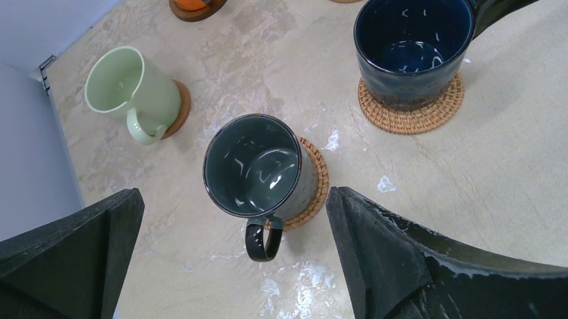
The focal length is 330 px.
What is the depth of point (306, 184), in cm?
28.0
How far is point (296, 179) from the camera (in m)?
0.25
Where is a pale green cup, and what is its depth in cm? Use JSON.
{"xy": [120, 79], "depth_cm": 41.5}
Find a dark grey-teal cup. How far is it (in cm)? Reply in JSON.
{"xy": [260, 173], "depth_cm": 35.5}
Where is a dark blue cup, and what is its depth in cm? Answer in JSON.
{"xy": [416, 20], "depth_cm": 29.3}
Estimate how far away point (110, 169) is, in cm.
45.9
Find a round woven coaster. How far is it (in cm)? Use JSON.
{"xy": [413, 122], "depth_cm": 31.9}
